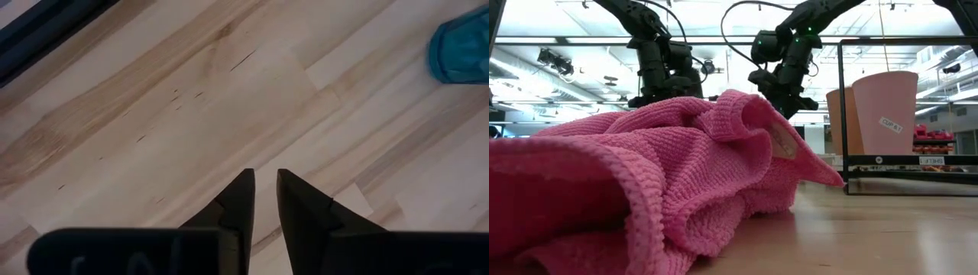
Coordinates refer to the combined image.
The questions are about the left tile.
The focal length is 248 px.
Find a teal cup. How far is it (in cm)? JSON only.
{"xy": [460, 52], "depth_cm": 20.7}
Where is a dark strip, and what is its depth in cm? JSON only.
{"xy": [46, 34], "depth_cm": 17.5}
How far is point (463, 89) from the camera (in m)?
0.24
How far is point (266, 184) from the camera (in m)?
0.23
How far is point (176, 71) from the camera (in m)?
0.20
